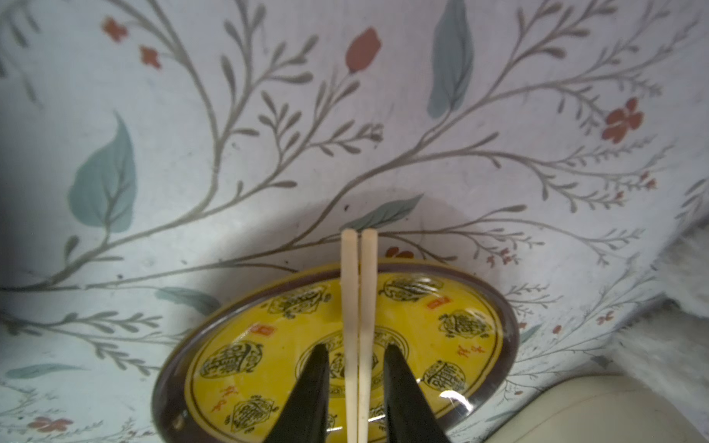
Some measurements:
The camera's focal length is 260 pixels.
Depth difference? pixel (224, 371) vs. the bare chopsticks at (368, 300). Measure in centimetres. Just the number.
Answer:
2.1
For the log: distance between the bare chopsticks at (368, 300) and the yellow plate at (461, 307), in centimetres? Just the number.
Answer:
5.0
depth check: the yellow plate at (461, 307) vs pixel (247, 86), which is farther
Answer:
yellow plate at (461, 307)
Calculate the distance from pixel (260, 207) to pixel (247, 86). Measure in centimetres. Just the number.
Answer:
3.2
what depth is pixel (459, 214) at
Measure in centimetres. Just the number.
Answer:
9.6
